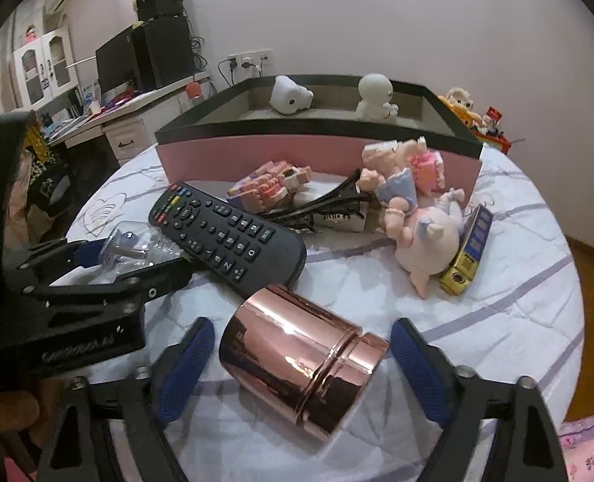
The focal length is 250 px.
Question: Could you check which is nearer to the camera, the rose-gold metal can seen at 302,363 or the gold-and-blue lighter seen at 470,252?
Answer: rose-gold metal can

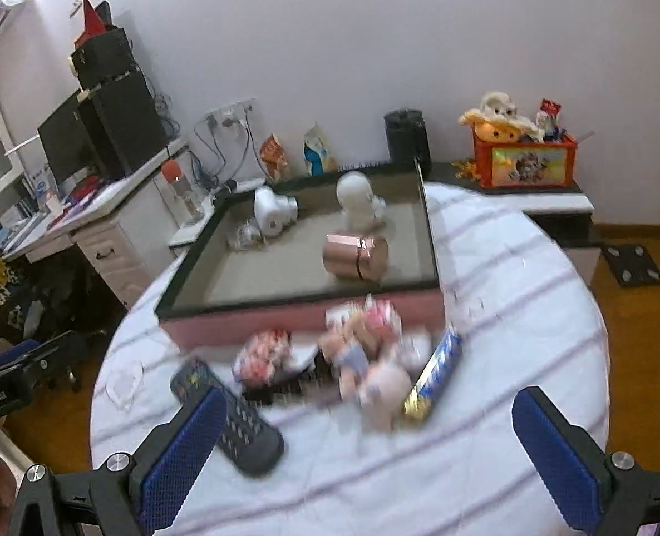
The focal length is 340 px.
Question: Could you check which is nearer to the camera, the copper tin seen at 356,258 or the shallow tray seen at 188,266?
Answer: copper tin

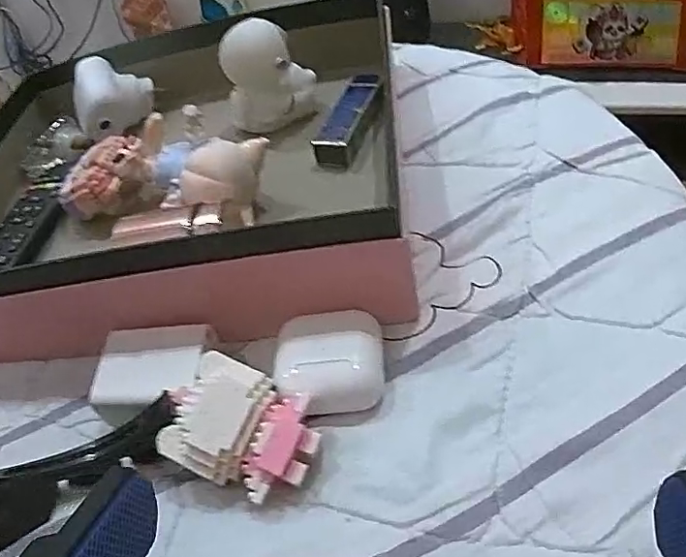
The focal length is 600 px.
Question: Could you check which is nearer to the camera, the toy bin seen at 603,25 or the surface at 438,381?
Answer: surface at 438,381

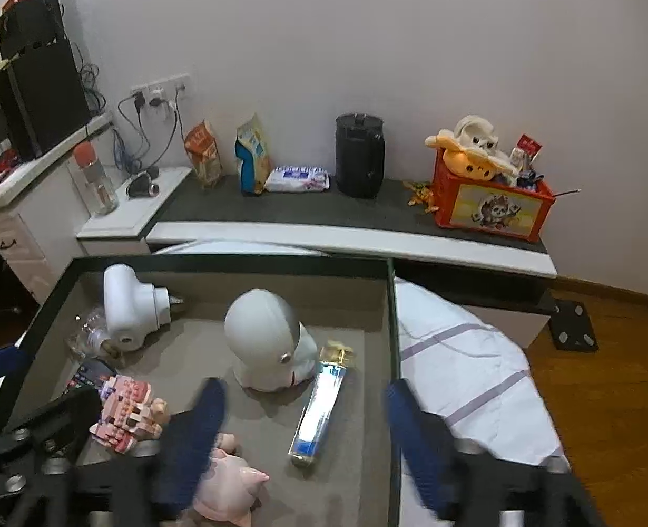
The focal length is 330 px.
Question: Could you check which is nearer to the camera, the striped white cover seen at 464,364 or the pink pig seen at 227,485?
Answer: pink pig

